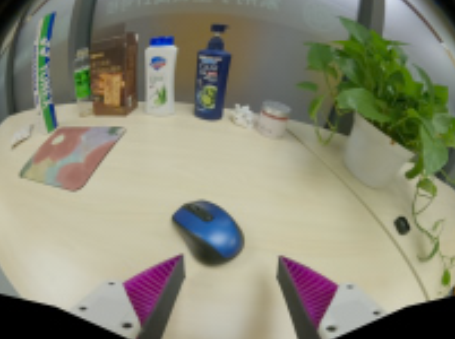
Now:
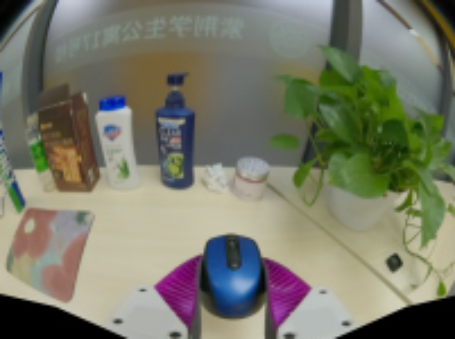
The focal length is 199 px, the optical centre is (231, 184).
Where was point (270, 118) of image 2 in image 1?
[299, 80]
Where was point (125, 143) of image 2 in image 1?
[167, 74]
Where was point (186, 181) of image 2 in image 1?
[216, 113]
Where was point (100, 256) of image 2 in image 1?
[124, 156]
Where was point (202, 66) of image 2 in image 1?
[242, 28]
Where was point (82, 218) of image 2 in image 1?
[114, 131]
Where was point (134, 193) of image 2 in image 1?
[167, 118]
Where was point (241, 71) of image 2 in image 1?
[275, 35]
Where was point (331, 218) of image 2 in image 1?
[345, 169]
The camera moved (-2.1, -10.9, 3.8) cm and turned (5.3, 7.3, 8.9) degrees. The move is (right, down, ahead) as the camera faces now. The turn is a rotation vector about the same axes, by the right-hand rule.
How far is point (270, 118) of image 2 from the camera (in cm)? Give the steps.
Match in image 1: (299, 80)
Lens distortion: too large to triangulate
Depth by eye: about 55.6 cm
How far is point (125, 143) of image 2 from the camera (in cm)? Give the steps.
Match in image 1: (167, 74)
Lens distortion: too large to triangulate
Depth by eye: about 34.3 cm
